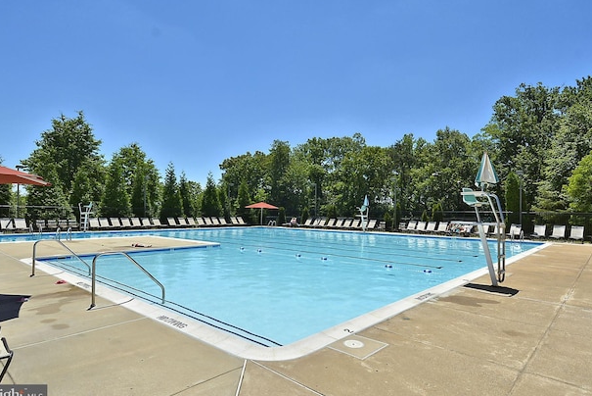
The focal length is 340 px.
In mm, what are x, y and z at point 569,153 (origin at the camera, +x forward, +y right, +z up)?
(18446, 14573, 2368)

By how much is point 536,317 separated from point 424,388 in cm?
275

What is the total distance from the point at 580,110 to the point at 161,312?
24.8 meters

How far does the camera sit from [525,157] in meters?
23.4

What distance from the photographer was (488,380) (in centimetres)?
263

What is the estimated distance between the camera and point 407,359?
2998mm

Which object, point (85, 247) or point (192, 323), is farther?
point (85, 247)

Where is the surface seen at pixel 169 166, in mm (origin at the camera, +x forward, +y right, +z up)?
(25090, -9258, 2327)

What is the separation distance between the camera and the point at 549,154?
69.5 ft

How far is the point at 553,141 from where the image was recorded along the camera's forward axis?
20.6m

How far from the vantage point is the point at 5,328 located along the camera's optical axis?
3723 mm

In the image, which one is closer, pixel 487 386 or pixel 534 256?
pixel 487 386

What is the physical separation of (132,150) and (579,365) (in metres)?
36.0

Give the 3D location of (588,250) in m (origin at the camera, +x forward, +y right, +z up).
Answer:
(11.57, 9.75, -1.75)

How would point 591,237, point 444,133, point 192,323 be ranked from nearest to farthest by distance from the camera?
point 192,323
point 591,237
point 444,133

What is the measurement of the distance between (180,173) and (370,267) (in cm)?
1899

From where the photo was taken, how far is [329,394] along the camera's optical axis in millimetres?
2377

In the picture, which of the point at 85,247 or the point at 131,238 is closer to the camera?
the point at 85,247

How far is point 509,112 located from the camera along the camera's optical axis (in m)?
26.3

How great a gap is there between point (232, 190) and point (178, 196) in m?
11.0

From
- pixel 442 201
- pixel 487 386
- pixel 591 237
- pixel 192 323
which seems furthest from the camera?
pixel 442 201

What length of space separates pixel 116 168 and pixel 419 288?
23906mm

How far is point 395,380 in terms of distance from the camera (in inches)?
102
